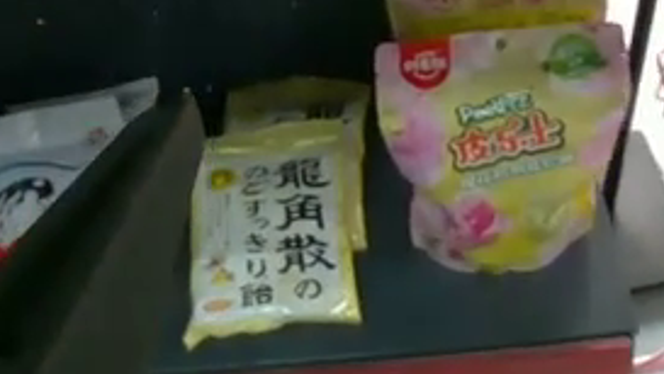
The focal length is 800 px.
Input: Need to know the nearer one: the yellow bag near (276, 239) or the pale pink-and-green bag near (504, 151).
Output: pale pink-and-green bag
